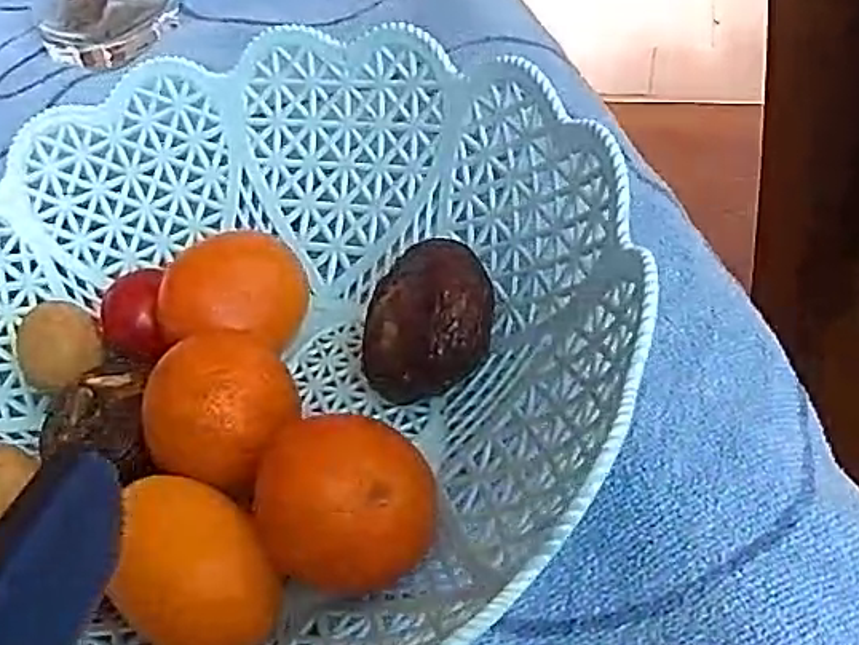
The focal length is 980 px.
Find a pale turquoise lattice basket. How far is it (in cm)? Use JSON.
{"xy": [360, 150], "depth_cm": 27.9}
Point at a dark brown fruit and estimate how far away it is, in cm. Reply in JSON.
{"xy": [431, 310], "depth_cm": 22.5}
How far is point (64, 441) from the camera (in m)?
0.22
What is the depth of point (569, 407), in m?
0.20
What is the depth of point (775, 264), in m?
0.88
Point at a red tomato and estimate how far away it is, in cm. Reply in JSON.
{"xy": [130, 316], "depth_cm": 25.2}
